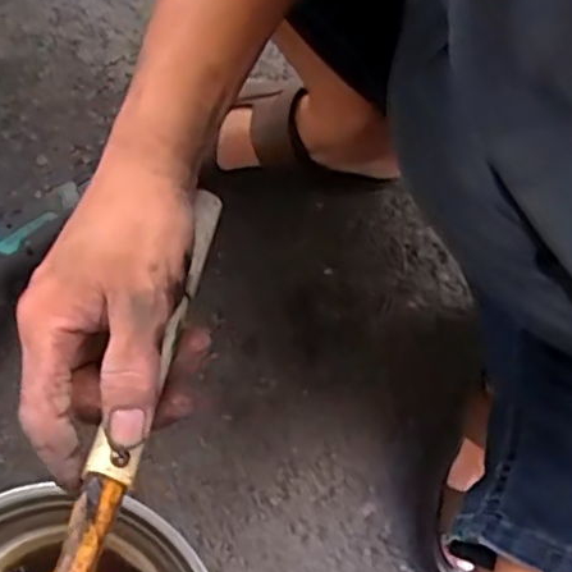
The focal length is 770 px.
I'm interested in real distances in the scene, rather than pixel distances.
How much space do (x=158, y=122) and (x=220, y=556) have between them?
44.5cm

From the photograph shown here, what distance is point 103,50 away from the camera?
73.7 centimetres

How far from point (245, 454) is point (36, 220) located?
27.8 cm

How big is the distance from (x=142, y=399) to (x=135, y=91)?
0.438 feet

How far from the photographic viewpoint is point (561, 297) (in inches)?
14.91

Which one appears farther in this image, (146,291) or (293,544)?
(293,544)

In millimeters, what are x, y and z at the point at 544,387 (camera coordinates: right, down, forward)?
(137, 55, 434)

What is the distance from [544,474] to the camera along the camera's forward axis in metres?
0.387

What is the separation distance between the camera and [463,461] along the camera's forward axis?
65.8 cm

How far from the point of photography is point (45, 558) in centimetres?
62.6

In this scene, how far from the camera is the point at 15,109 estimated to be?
27.90 inches

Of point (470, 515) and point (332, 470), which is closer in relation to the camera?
point (470, 515)

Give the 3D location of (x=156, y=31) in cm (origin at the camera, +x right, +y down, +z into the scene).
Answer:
(-5.8, -11.2, 33.8)

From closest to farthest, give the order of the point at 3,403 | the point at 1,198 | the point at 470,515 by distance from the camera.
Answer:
the point at 470,515 → the point at 3,403 → the point at 1,198

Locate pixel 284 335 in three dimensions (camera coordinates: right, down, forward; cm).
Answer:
(-0.3, 4.7, 71.7)

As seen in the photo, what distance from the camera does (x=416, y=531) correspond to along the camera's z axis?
679mm

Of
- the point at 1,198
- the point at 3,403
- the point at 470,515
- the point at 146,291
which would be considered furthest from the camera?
the point at 1,198

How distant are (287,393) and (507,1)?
0.478 meters

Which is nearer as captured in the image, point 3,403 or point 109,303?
point 109,303

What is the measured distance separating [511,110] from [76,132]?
48.7 centimetres

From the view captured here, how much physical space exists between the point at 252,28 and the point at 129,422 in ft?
0.619

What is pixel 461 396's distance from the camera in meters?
0.712

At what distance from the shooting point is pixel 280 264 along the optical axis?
2.413ft
